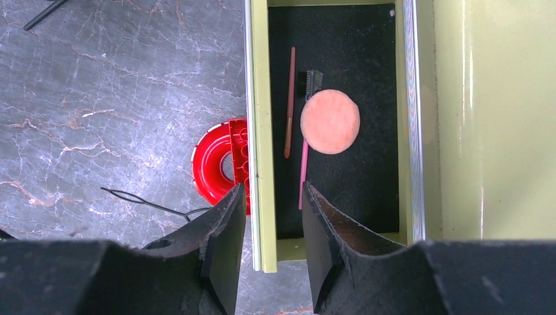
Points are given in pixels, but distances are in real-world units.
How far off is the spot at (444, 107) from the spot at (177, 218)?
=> 26.4 centimetres.
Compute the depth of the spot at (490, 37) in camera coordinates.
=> 11.9 centimetres.
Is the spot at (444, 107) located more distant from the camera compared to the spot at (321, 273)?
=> Yes.
